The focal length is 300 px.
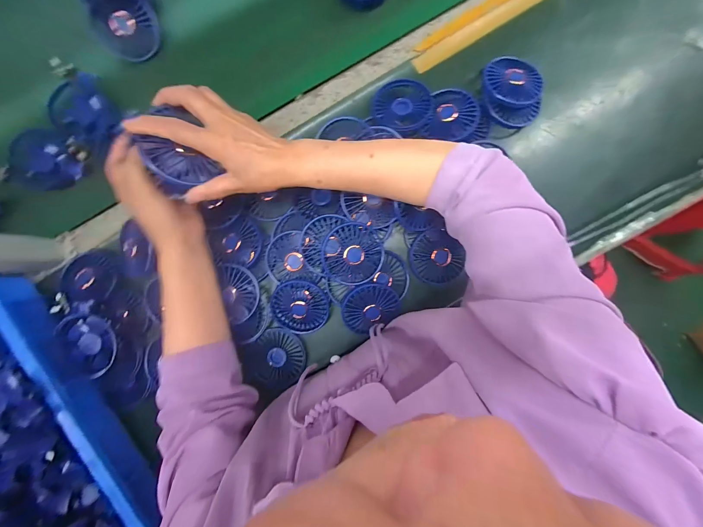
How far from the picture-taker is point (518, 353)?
194 millimetres

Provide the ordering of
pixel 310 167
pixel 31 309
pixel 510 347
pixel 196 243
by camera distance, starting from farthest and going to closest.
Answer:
pixel 31 309 > pixel 196 243 > pixel 310 167 > pixel 510 347

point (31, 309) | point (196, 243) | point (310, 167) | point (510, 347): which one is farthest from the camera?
point (31, 309)

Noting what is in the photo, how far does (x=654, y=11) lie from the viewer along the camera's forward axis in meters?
0.438

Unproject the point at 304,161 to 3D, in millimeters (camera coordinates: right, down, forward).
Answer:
(-50, -109, 316)

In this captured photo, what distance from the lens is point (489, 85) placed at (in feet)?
1.369

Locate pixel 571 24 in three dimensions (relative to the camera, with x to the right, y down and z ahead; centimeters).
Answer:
(33.0, -35.9, 44.5)

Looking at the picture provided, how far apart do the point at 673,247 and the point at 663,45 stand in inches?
38.95

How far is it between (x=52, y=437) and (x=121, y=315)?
0.162m

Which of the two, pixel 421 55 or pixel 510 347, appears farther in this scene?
pixel 421 55

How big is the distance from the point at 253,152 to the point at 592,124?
49.3cm

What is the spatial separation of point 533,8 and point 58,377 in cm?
84.7

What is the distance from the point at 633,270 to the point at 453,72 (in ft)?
4.253

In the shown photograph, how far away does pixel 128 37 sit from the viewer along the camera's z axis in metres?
0.443

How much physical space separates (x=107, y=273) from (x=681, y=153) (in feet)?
2.826

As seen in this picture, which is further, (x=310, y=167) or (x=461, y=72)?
(x=461, y=72)

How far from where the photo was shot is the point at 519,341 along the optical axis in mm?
196

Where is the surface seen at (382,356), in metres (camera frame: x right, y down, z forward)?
(0.032, 0.095, 0.302)

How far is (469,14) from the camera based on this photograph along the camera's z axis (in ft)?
1.438

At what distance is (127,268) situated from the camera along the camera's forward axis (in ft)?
1.445

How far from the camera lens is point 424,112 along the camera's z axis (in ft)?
1.418

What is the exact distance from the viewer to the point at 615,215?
1.440 feet

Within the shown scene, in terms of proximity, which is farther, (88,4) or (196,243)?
(88,4)
